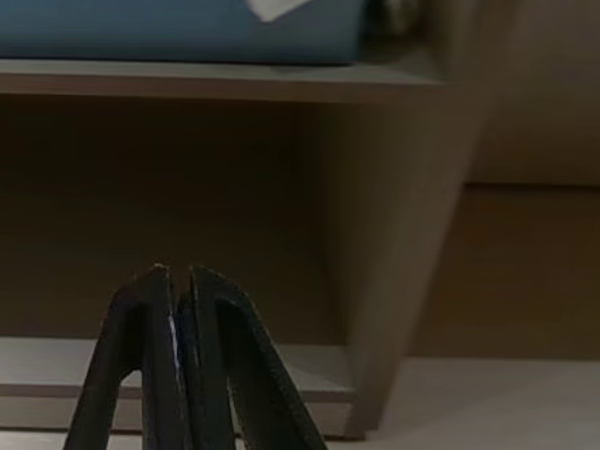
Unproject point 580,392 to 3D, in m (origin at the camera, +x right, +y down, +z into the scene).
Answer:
(0.326, 0.203, 1.133)

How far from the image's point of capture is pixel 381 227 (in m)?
0.91

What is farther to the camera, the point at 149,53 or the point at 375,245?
the point at 375,245

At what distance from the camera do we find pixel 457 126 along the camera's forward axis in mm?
797

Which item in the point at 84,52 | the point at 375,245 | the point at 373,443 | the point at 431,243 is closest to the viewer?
the point at 84,52

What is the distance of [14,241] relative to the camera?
3.528 feet

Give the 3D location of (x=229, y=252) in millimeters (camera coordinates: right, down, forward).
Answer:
(-91, 33, 1125)

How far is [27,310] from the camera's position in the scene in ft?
3.21

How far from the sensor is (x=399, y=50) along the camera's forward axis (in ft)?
2.63

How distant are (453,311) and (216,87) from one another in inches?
23.11

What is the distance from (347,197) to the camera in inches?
40.44

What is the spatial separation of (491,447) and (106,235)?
521 mm

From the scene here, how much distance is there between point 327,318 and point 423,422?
161 millimetres

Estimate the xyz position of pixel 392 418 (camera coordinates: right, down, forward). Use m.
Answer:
(0.104, 0.223, 1.045)

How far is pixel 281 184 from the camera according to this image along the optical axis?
1.26m

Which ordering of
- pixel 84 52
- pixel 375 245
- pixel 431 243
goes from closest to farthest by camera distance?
pixel 84 52, pixel 431 243, pixel 375 245

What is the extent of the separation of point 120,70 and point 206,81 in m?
0.07

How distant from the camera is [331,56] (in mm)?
766

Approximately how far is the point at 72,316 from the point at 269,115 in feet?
1.74

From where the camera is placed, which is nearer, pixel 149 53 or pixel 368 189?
pixel 149 53

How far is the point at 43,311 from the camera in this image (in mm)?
982

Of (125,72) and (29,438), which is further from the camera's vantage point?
(29,438)

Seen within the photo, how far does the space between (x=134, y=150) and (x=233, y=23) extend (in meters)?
0.58
